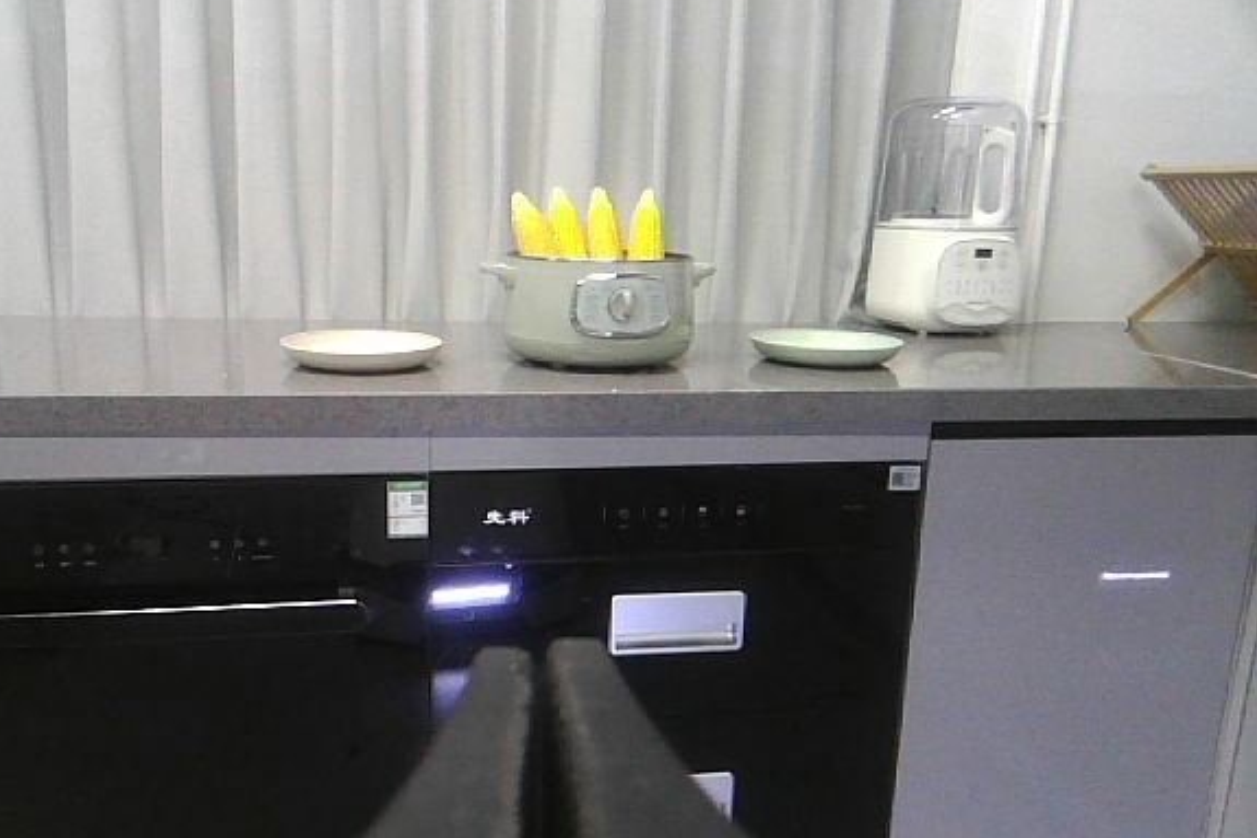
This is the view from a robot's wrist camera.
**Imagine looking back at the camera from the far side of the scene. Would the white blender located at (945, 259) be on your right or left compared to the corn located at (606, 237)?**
Left

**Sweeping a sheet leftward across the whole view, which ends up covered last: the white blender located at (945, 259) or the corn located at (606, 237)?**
The corn

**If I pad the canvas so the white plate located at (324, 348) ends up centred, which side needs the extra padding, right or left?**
Left

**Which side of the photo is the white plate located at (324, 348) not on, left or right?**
Right

